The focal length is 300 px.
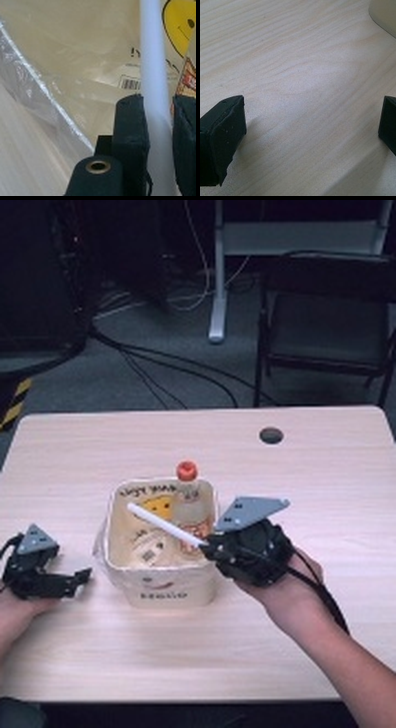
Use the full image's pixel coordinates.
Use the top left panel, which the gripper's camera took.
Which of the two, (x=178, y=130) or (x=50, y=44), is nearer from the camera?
(x=178, y=130)

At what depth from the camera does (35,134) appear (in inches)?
11.32

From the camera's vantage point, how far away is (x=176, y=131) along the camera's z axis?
0.093m

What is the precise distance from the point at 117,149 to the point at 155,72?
0.069 metres

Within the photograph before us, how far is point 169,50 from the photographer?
0.293 meters

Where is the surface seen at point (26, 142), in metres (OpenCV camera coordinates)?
(-0.064, 0.041, 0.283)

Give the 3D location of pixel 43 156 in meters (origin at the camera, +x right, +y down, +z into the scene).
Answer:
(-0.048, 0.052, 0.274)

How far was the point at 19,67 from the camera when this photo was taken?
144mm

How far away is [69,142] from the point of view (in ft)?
0.416

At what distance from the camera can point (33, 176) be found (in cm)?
26.5

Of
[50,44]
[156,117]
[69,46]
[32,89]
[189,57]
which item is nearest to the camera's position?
[156,117]

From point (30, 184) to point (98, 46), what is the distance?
0.441 ft

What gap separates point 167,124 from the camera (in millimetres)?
110

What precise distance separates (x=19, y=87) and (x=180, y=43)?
0.180 metres

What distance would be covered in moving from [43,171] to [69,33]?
12.0 cm

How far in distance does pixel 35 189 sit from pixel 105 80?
12.3 cm

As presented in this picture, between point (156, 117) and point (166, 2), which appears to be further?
point (166, 2)

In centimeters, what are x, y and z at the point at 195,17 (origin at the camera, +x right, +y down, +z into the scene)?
(8.1, -6.7, 24.1)

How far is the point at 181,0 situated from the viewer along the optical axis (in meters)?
0.244

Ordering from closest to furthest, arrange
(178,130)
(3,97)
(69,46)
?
(178,130), (69,46), (3,97)

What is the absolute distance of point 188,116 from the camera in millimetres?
86

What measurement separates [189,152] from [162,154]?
0.022 m
